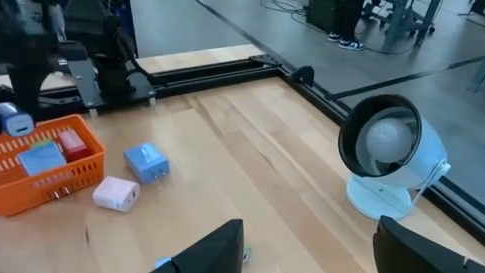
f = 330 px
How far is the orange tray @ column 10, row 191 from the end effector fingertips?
433 mm
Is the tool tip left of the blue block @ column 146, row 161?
no
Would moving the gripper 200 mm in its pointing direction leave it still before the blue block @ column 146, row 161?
yes
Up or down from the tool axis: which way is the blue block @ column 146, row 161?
down
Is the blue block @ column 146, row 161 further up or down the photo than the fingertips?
up
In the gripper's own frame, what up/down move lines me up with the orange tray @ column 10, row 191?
96 mm down
